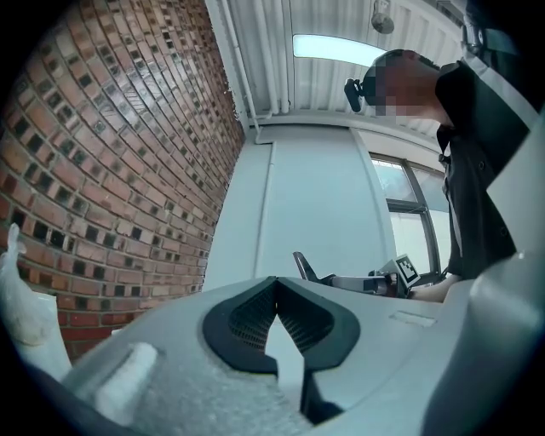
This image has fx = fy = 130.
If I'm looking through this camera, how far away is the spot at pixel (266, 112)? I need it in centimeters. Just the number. 121.6
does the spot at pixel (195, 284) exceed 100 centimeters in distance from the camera No.
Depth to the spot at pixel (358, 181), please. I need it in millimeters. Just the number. 986
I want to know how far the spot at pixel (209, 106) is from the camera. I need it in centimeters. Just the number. 68.5
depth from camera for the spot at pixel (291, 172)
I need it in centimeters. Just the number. 109.7
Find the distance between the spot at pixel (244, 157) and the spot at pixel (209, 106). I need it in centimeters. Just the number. 61.1
